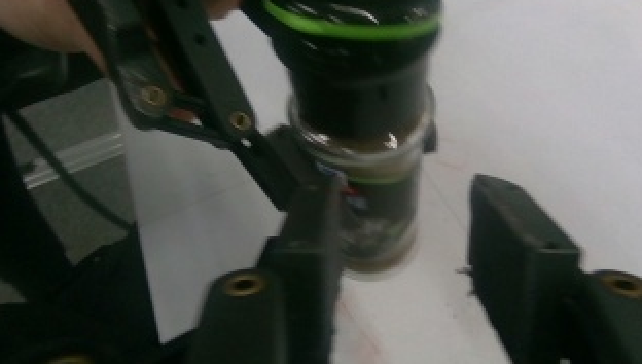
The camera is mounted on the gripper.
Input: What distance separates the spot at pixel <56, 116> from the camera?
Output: Roughly 1.426 meters
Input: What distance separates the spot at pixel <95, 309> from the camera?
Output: Roughly 0.403 meters
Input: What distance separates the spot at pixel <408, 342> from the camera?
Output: Roughly 0.249 meters
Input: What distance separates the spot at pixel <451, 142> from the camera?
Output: Roughly 0.325 meters
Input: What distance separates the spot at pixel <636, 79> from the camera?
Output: Roughly 0.333 meters
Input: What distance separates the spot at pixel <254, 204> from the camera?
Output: Roughly 0.321 meters
